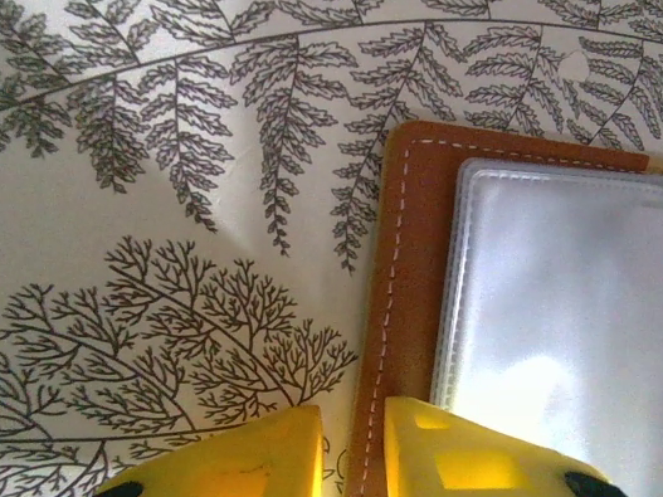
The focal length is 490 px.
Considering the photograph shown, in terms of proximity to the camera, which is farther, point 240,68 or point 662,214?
point 662,214

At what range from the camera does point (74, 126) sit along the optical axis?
73 millimetres

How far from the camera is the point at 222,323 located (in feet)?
0.277

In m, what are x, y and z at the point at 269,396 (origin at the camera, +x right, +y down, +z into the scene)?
(-0.011, 0.027, 0.090)

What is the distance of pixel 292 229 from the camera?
0.085 metres

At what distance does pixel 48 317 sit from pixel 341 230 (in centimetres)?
4.9

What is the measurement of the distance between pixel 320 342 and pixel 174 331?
0.026 meters

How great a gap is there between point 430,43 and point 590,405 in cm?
8.3

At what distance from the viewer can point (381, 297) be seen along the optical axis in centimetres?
9.0

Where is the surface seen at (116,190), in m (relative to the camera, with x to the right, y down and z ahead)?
(-0.033, -0.009, 0.076)

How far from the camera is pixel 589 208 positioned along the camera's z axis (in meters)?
0.096

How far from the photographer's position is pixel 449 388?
0.309 ft

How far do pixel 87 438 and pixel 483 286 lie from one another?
74 mm

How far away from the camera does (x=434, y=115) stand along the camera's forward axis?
8.8 centimetres

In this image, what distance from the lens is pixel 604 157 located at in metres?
0.100

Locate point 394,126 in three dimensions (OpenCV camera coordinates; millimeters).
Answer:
(11, -22, 87)

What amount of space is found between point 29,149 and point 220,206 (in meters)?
0.028

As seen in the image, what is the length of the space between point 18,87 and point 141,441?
0.059 m

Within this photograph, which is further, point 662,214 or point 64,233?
point 662,214

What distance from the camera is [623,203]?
0.323 feet

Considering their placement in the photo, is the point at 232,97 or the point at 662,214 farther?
the point at 662,214
